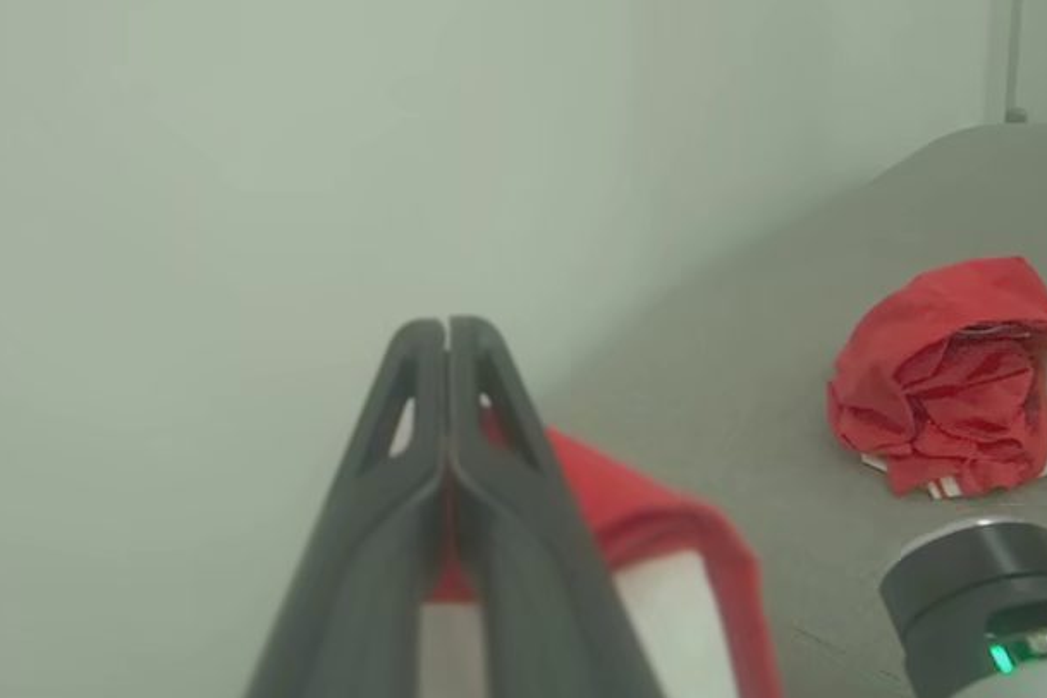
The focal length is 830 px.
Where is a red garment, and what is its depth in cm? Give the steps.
Pixel: (937, 396)
Opposite edges: (949, 476), (954, 265)
Apparent size = √((954 − 949)² + (476 − 265)²) = 211 px
Actual size ≈ 13.3 cm
Distance from the camera = focal length × actual size / apparent size = 830 × 13.3 / 211 = 52.3 cm
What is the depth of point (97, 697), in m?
0.66
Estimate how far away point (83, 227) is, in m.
0.58
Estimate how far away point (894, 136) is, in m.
1.47
